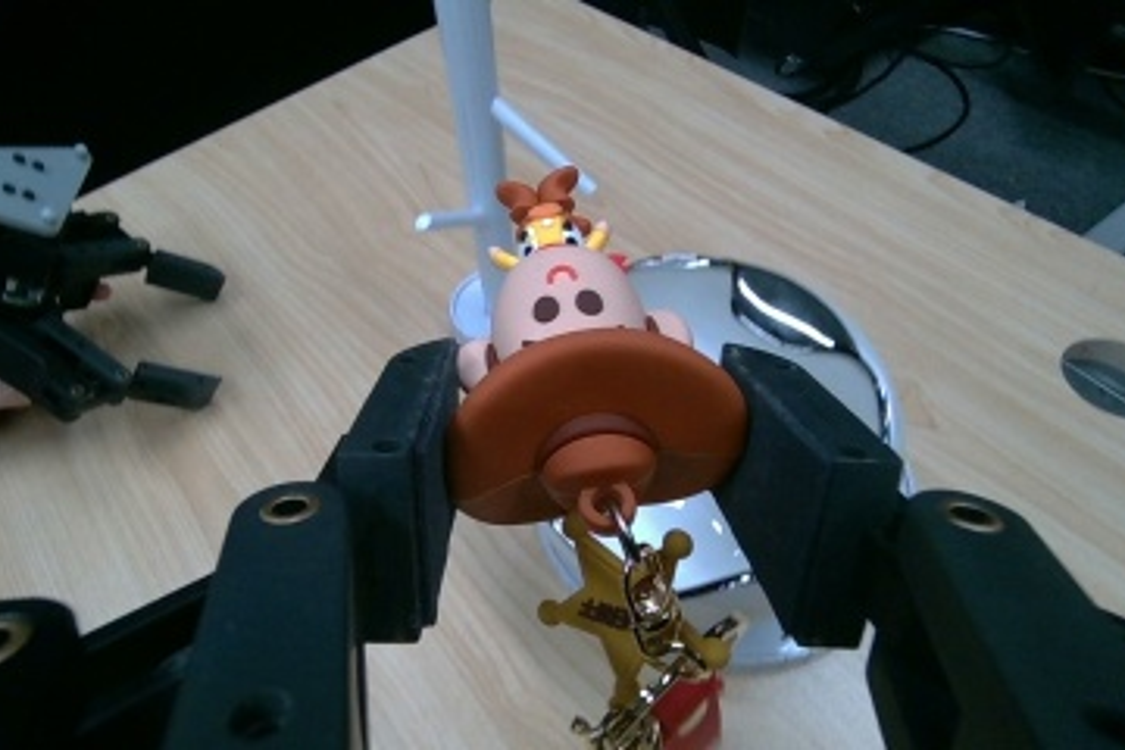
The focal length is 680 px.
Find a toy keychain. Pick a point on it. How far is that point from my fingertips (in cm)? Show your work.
Where the fingertips would meet: pixel (586, 426), depth: about 11.2 cm
Toy keychain: pixel (595, 429), depth: about 8.9 cm
Ahead = object depth - fingertip depth = 8.9 - 11.2 = -2.3 cm
Right of the fingertips: about -0.1 cm
Down from the fingertips: about -0.1 cm
Distance = sqrt(ahead^2 + right^2 + down^2) = sqrt((-2.3)^2 + (-0.1)^2 + (-0.1)^2) = 2.3 cm
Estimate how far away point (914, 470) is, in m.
0.31
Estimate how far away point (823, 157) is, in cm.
44.5
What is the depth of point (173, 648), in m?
0.07
